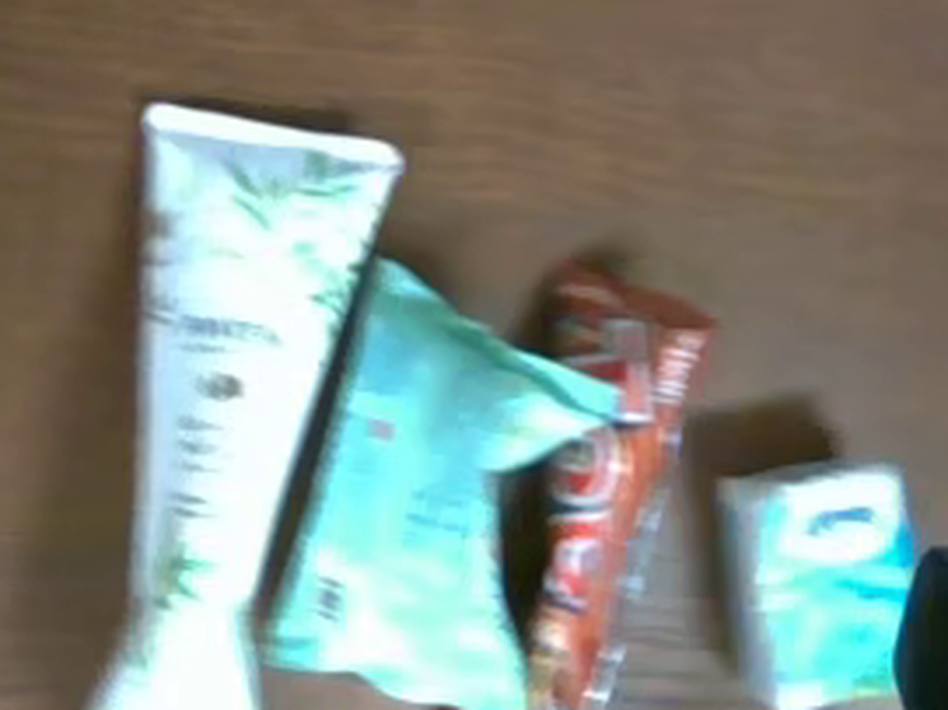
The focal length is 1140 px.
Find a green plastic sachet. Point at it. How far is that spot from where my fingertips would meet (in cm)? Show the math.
Where the fingertips would meet: at (338, 621), depth ≈ 9.5 cm
Green plastic sachet: at (460, 407), depth ≈ 33.0 cm
Forward = object depth - fingertip depth = 33.0 - 9.5 = 23.5 cm
Right of the fingertips ≈ 3.3 cm
Down from the fingertips ≈ 2.1 cm
Distance = sqrt(forward^2 + right^2 + down^2) = sqrt(23.5^2 + 3.3^2 + 2.1^2) = 23.8 cm
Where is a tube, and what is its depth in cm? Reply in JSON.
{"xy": [264, 194], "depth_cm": 34.2}
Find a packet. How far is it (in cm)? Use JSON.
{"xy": [631, 334], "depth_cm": 35.9}
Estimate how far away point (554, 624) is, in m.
0.348
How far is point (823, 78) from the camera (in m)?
0.401
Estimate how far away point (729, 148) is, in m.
0.395
